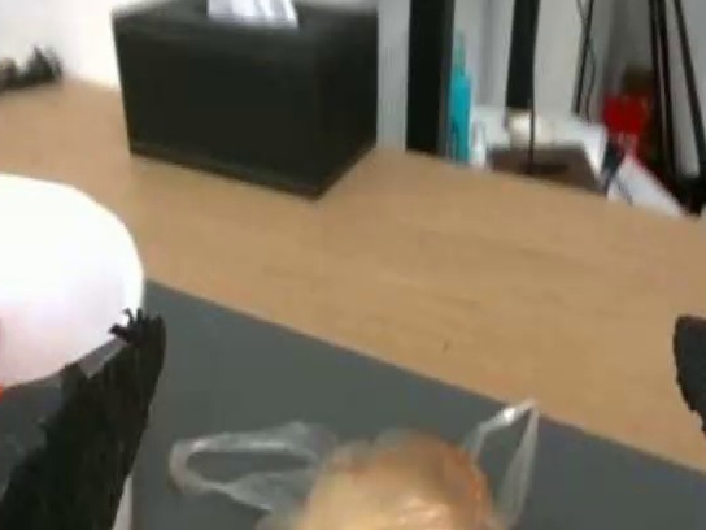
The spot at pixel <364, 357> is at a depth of 370 millimetres.
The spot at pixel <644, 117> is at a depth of 2303 millimetres.
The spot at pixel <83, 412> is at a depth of 101 millimetres.
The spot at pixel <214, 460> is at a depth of 310 millimetres.
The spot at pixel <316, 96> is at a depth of 514 millimetres.
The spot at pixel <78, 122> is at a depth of 685 millimetres.
